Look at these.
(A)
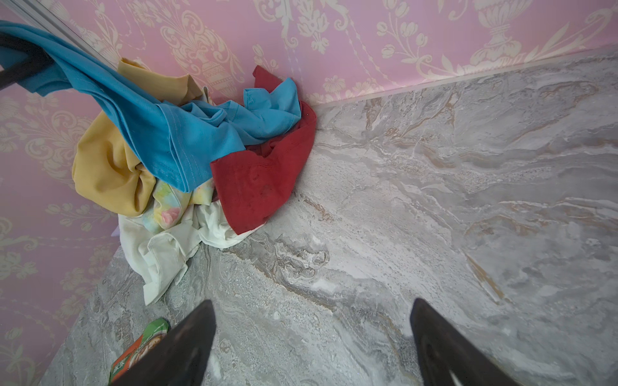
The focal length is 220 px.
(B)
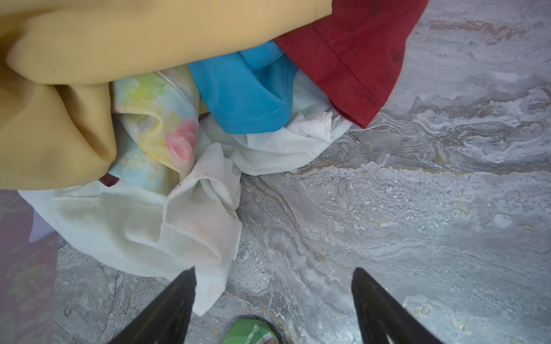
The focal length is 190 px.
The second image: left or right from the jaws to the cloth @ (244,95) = left
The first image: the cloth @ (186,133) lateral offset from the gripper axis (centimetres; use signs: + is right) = -15.5
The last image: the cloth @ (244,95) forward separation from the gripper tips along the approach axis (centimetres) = 10.3
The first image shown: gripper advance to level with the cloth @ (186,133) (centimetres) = 21.7
